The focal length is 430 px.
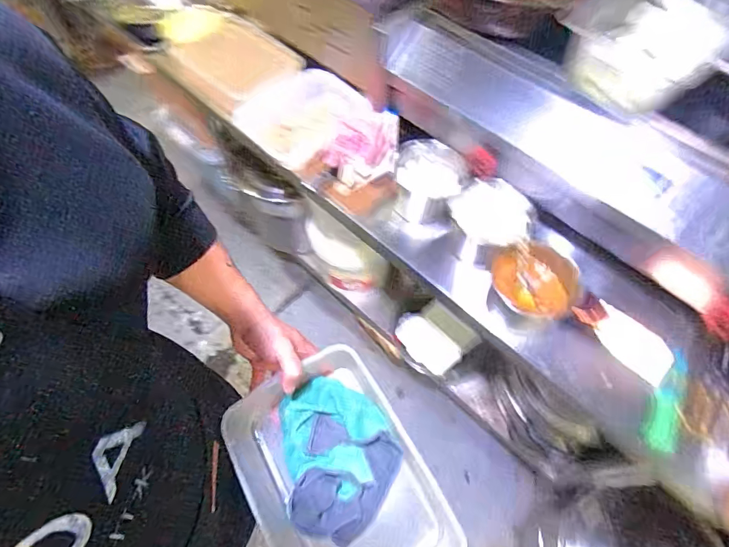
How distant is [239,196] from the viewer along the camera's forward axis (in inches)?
67.61

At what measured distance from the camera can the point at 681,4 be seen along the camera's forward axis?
0.655m

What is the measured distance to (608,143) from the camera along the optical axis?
62.7 centimetres

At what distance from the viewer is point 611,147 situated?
2.052ft

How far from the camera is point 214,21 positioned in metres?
1.096

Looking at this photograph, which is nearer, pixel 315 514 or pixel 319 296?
pixel 315 514

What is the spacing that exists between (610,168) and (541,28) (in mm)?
241

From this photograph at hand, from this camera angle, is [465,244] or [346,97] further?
[346,97]

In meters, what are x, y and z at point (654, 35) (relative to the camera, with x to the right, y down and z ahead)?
(0.462, -0.379, 0.681)

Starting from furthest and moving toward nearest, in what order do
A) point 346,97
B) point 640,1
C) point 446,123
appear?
1. point 346,97
2. point 446,123
3. point 640,1

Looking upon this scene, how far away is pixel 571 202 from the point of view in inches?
27.57

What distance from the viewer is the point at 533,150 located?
67.9 centimetres

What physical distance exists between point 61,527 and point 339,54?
912 millimetres

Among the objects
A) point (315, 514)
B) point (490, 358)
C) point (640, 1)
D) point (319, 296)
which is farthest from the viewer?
point (319, 296)

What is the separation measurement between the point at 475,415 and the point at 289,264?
2.874ft

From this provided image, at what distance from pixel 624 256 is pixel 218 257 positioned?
0.629m

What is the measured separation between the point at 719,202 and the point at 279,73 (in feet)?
2.912

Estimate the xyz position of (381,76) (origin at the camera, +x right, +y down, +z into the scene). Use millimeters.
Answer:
(33, -393, 852)

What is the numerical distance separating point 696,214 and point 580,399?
0.314m

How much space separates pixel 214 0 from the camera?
46.23 inches

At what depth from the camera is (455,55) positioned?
0.761m

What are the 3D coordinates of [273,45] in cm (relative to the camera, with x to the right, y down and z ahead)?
(-21.6, -54.2, 101.7)

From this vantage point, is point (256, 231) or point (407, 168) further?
point (256, 231)
